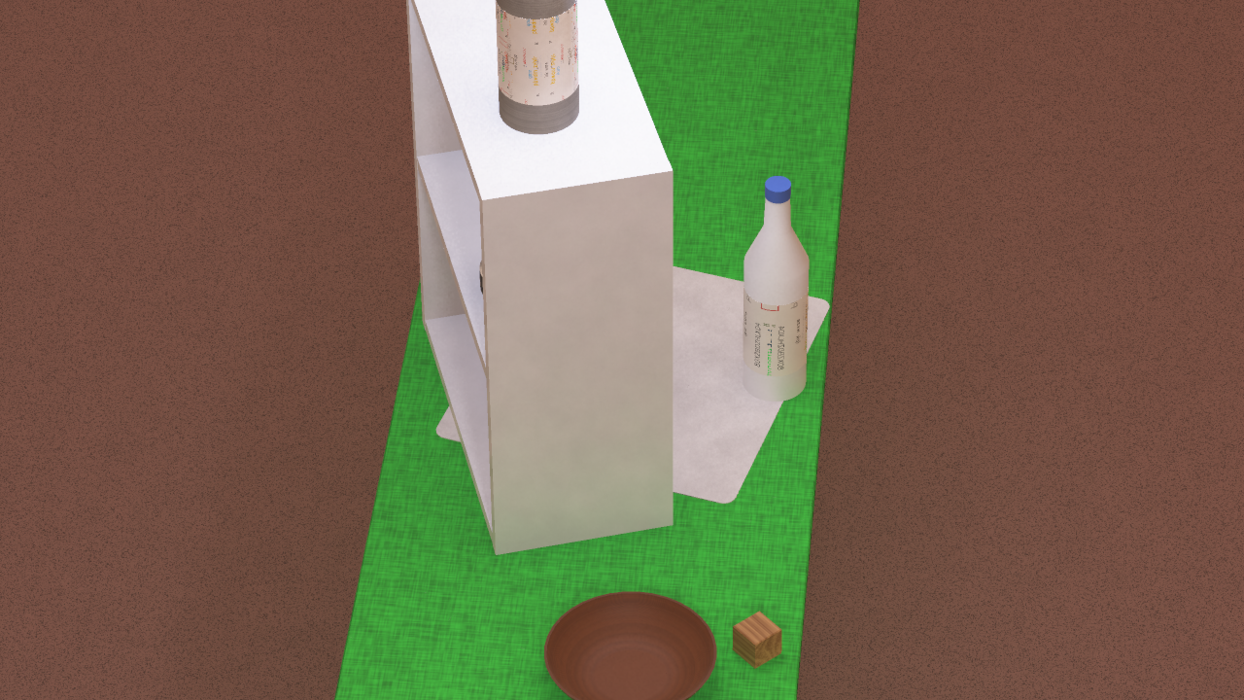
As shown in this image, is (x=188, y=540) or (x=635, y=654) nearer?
(x=635, y=654)

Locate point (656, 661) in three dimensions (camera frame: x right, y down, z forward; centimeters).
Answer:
(3.8, 34.7, 481.1)

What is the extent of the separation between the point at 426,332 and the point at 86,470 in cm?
100.7

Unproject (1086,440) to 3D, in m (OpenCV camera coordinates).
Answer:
(0.657, 0.129, 6.117)

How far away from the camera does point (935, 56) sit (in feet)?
22.315

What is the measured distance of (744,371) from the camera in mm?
5146

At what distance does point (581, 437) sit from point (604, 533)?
0.156m

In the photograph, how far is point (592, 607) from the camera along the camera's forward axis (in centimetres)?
483.4

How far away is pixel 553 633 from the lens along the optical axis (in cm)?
479.6

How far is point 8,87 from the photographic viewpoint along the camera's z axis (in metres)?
6.763

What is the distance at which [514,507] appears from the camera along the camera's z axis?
4907mm

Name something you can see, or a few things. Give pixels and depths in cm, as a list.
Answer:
- bottle [776, 302]: 504.3 cm

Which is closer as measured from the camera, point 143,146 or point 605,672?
point 605,672

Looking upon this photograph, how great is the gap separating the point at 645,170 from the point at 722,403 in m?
0.569

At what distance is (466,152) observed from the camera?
4.673m

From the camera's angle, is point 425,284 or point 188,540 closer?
point 425,284

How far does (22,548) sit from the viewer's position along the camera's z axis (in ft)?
19.578

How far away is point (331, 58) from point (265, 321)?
0.640m
